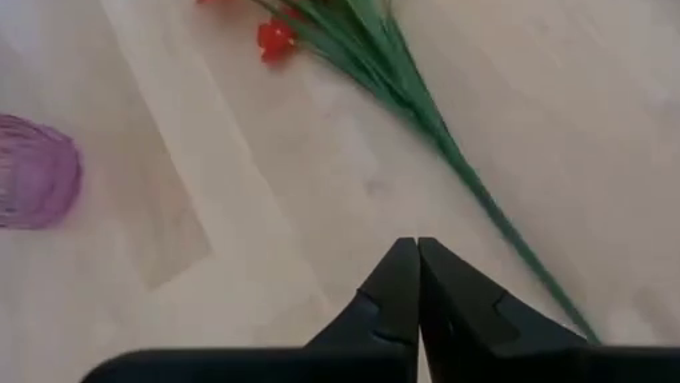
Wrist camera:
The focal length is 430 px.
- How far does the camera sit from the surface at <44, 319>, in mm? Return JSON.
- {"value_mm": 273}
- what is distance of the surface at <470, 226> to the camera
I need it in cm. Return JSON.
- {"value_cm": 21.3}
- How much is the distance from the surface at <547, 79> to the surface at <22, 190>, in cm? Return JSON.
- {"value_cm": 28.2}
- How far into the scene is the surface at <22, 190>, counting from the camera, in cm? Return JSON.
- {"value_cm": 24.0}
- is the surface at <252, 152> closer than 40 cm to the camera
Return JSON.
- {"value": true}
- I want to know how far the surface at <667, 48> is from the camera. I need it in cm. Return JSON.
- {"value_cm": 19.9}
